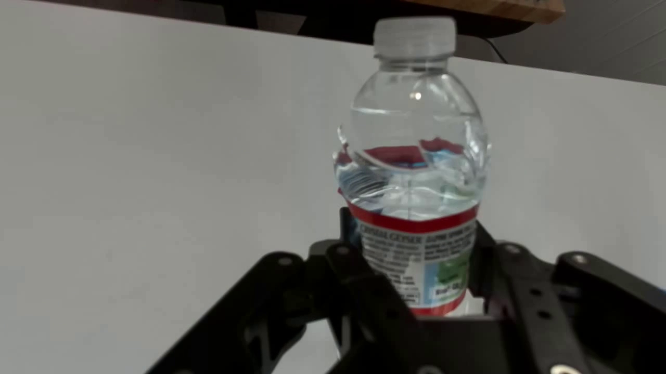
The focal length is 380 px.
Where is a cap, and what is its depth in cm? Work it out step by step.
Location: (410, 37)
Opposite edges: (373, 38), (455, 36)
Size in pixels = sqrt((455 - 373)^2 + (38 - 36)^2) = 82 px
Real size: about 2.7 cm
Distance = focal length * real size / size in pixels = 380 * 2.7 / 82 = 12.5 cm
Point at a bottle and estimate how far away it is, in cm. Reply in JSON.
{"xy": [410, 157], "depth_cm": 12.7}
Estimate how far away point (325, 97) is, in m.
0.30
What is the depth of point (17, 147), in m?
0.21
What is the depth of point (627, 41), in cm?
114.4
